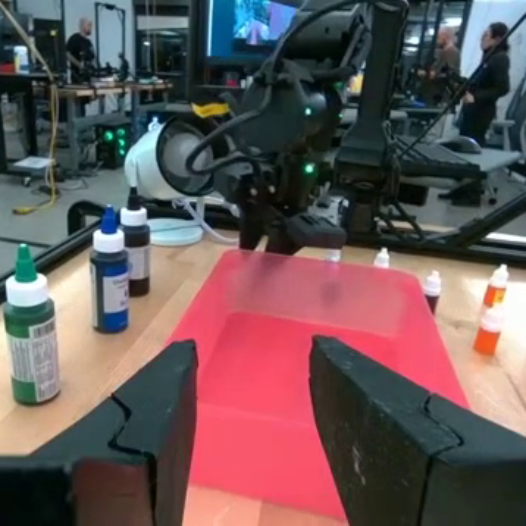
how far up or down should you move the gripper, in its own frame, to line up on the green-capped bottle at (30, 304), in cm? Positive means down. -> 7.7
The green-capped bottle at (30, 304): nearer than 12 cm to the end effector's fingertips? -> no
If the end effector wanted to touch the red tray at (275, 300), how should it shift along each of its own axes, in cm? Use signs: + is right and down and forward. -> 5.9, 13.8, 34.1
